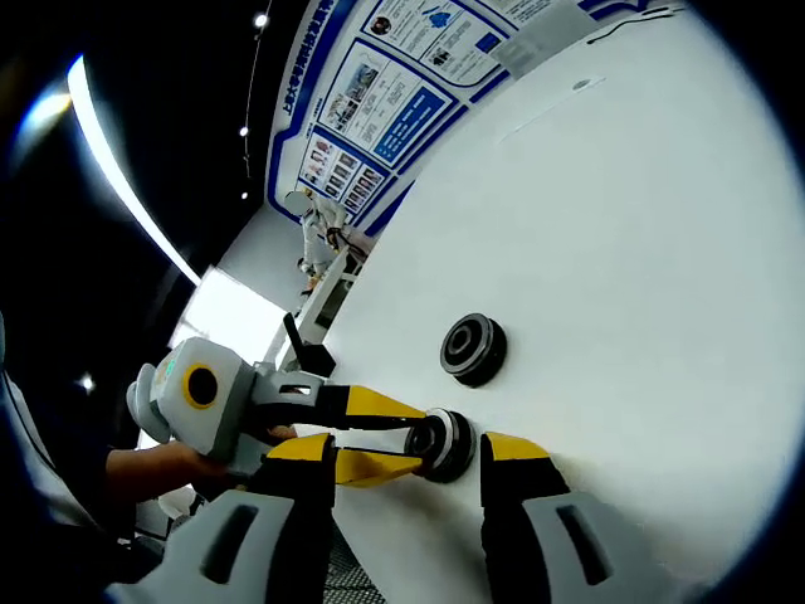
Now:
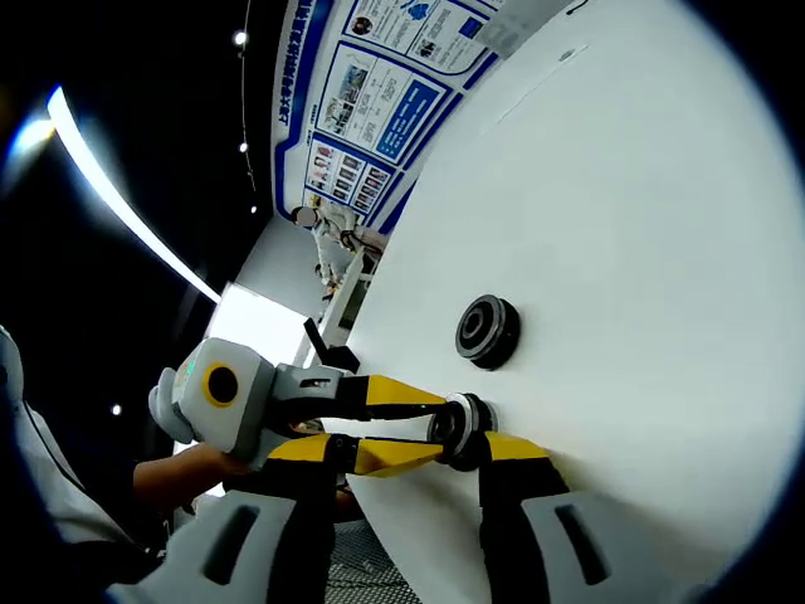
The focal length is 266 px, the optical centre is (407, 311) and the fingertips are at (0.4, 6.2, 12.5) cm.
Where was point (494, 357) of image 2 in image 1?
[479, 375]
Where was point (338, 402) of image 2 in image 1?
[318, 409]
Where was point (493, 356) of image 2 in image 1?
[478, 374]
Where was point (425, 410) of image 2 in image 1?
[404, 423]
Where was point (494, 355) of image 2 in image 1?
[479, 373]
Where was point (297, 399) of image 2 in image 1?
[276, 404]
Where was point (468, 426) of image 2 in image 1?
[448, 441]
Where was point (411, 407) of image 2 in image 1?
[391, 419]
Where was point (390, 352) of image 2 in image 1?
[370, 360]
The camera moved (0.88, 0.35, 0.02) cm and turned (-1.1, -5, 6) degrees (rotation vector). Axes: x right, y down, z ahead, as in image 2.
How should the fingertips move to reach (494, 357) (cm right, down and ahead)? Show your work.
Same point in image 1: (479, 375)
Lens distortion: small
Without the rotation = (479, 375) rotated by (1.1, 5, -6) degrees = (510, 362)
Disparity in x = 510 − 494 = 16 px
Pixels from centre = 510 − 407 = 103 px
Depth = (focal length × move right − pixels from centre × move ahead) ÷ disparity = (266 × 0.88 − 103 × 0.02) ÷ 16 = (234.08 − 2.06) ÷ 16 = 232.02 ÷ 16 = 14.5 cm
Right of the camera ≈ 5.0 cm
Down from the camera ≈ 2.7 cm
From the fingertips = (right, down, depth) − fingertips = (5.0, 2.7, 14.5) − (0.4, 6.2, 12.5) = (4.6, -3.5, 2.0) cm
If I closed now, would that point be between the fingertips? no
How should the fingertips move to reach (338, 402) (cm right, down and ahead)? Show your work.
Same point in image 1: (318, 409)
Lens distortion: too large to triangulate
Depth by eye ≈ 15.5 cm
Right of the camera ≈ -4.3 cm
Down from the camera ≈ 5.6 cm
From the fingertips = (right, down, depth) − fingertips = (-4.3, 5.6, 15.5) − (0.4, 6.2, 12.5) = (-4.7, -0.6, 3.0) cm
If I closed now, would that point be between the fingertips? no
